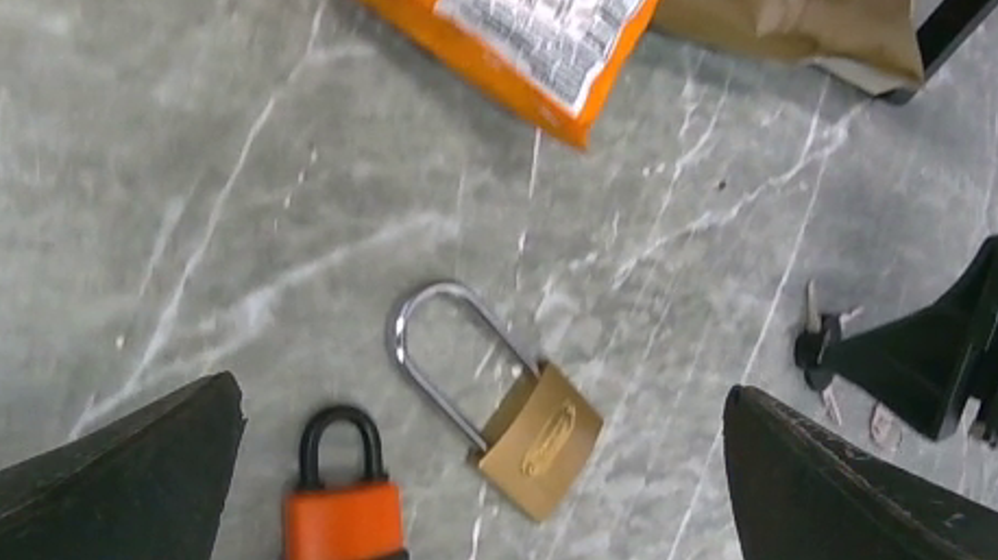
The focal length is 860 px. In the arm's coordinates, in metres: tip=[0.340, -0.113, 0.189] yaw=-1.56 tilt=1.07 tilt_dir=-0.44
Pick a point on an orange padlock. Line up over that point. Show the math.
Orange padlock: pixel (345, 556)
Going straight down, the gripper lands at: (170, 359)
Offset right in the picture: about 0.055 m
Offset up in the picture: about -0.070 m
Picture right, in the arm's axes = (cos(yaw), sin(yaw)) = (cos(-1.56), sin(-1.56)) = (0.011, -1.000)
Picture up, in the arm's axes = (-sin(yaw), cos(yaw)) = (1.000, 0.011)
Move = offset right * picture right + offset up * picture up = 0.055 * (0.011, -1.000) + (-0.070) * (1.000, 0.011) = (-0.069, -0.056) m
Target = tip + move = (0.340, -0.113) + (-0.069, -0.056) = (0.271, -0.169) m
Length of the move = sqrt((-0.069)^2 + (-0.056)^2) = 0.089 m
Lined up to begin with (within 0.02 m)? 0.089 >= 0.02, so no
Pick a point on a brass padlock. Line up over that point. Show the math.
Brass padlock: pixel (532, 447)
Going straight down, the gripper lands at: (170, 359)
Offset right in the picture: about 0.145 m
Offset up in the picture: about -0.039 m
Picture right, in the arm's axes = (cos(yaw), sin(yaw)) = (cos(-1.56), sin(-1.56)) = (0.011, -1.000)
Picture up, in the arm's axes = (-sin(yaw), cos(yaw)) = (1.000, 0.011)
Move = offset right * picture right + offset up * picture up = 0.145 * (0.011, -1.000) + (-0.039) * (1.000, 0.011) = (-0.037, -0.145) m
Target = tip + move = (0.340, -0.113) + (-0.037, -0.145) = (0.303, -0.258) m
Length of the move = sqrt((-0.037)^2 + (-0.145)^2) = 0.150 m
Lined up to begin with (within 0.02 m)? 0.150 >= 0.02, so no
